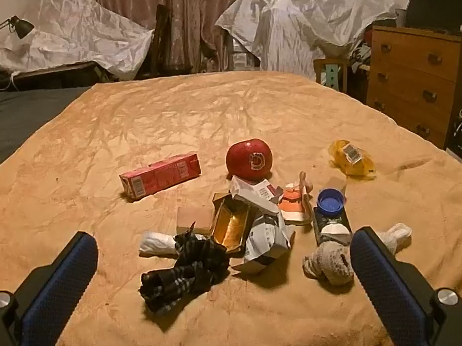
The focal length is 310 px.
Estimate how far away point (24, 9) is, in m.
1.870
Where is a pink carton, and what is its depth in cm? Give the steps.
Position in the image: (160, 173)
Endpoints: (123, 189), (199, 163)
Size in the image = √((199 − 123)² + (189 − 163)²) = 80 px
True size ≈ 13.5 cm
Distance = focal length × true size ÷ size in the image = 310 × 13.5 ÷ 80 = 52.3 cm
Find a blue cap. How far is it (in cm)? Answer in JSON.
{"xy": [330, 203], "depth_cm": 39.9}
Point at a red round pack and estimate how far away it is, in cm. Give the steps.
Position in the image: (249, 160)
Endpoints: (225, 161), (272, 161)
Size in the image = 272 − 225 = 47 px
True size ≈ 7.7 cm
Distance = focal length × true size ÷ size in the image = 310 × 7.7 ÷ 47 = 50.8 cm
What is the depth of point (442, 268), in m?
0.288
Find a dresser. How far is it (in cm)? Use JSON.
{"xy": [416, 80], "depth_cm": 134.6}
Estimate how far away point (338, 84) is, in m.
2.099
